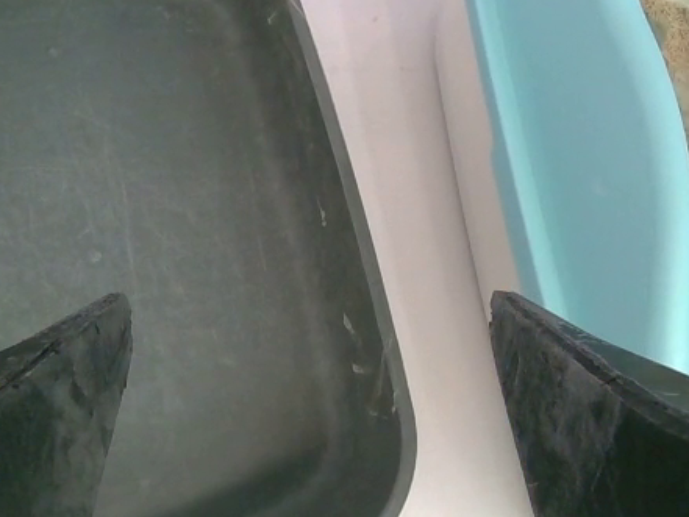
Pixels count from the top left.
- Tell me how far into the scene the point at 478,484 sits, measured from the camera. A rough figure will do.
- Roughly 373 mm.
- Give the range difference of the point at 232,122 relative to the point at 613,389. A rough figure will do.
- 267 mm, approximately.
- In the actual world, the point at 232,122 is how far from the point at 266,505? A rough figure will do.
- They're about 214 mm apart.
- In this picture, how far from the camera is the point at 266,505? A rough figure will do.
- Looks like 316 mm.
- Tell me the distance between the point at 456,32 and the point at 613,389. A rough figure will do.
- That's roughly 308 mm.
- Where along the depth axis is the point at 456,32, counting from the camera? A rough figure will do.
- I'd say 356 mm.
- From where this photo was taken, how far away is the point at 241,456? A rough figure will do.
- Its depth is about 322 mm.
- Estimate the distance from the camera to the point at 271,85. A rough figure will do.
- It's 352 mm away.
